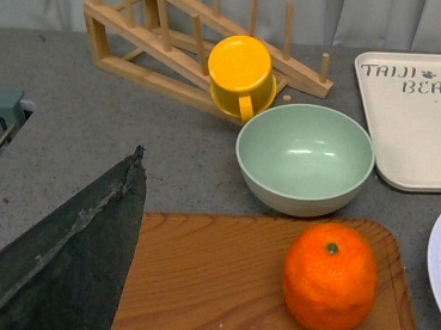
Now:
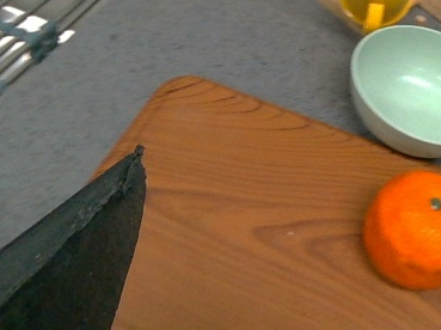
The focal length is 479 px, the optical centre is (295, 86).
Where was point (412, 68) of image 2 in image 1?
[291, 142]
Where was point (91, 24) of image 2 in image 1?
out of view
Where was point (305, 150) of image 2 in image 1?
[216, 244]
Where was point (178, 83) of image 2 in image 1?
hidden
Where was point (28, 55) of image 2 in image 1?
out of view
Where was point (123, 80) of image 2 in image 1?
hidden
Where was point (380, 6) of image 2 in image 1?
[248, 98]
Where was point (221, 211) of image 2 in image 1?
[150, 328]
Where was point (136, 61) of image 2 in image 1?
[35, 216]
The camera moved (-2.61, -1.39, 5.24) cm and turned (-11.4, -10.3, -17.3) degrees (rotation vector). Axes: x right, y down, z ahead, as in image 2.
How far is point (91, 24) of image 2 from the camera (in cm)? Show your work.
Match in image 1: out of view, so can't triangulate
Depth ≈ 47.1 cm
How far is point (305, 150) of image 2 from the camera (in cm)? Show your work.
Match in image 1: (216, 244)
Lens distortion: small
With the camera's turn undone = (216, 244) rotated by (11.4, 10.3, 17.3) degrees = (276, 127)
Disparity in x = 276 - 305 = -29 px
Pixels from centre = 276 - 295 = -19 px
Depth = (focal length * move right - pixels from centre * move ahead) / disparity = (479 * (-2.61) - (-19) * 5.24) / (-29) = (-1250.19 - (-99.56)) / (-29) = -1150.63 / (-29) = 39.7 cm
